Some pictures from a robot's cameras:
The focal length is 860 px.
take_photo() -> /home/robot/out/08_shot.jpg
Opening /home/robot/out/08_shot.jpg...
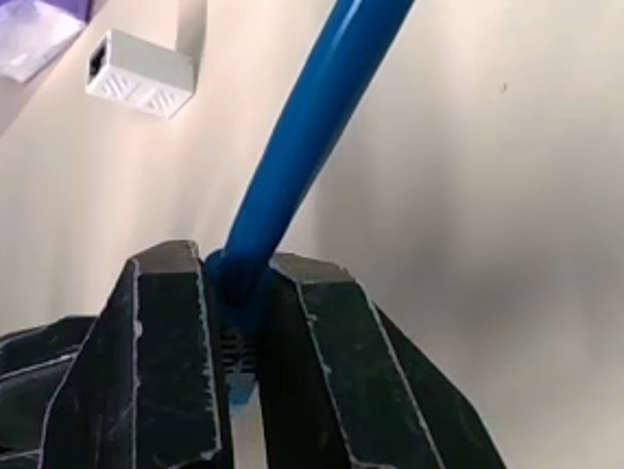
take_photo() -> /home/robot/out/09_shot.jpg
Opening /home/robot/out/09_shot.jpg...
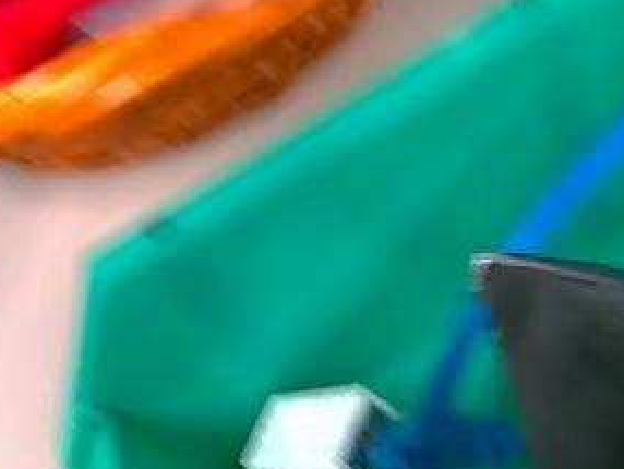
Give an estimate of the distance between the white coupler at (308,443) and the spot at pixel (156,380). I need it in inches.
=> 1.4 inches.
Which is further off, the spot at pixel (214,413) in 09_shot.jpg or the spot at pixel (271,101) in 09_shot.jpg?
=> The spot at pixel (271,101) in 09_shot.jpg.
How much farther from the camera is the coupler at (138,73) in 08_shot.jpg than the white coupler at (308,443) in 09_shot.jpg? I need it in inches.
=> 4.3 inches.
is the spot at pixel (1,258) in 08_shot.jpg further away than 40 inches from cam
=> No.
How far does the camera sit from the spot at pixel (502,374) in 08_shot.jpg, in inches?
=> 6.6 inches.
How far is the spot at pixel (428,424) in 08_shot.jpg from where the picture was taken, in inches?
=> 2.9 inches.
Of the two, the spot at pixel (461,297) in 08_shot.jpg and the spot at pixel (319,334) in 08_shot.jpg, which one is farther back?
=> The spot at pixel (461,297) in 08_shot.jpg.
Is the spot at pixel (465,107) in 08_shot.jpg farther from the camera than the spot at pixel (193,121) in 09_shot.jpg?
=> No.
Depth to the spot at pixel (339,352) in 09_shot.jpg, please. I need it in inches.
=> 8.2 inches.
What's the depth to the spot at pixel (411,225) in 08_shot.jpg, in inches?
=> 7.7 inches.
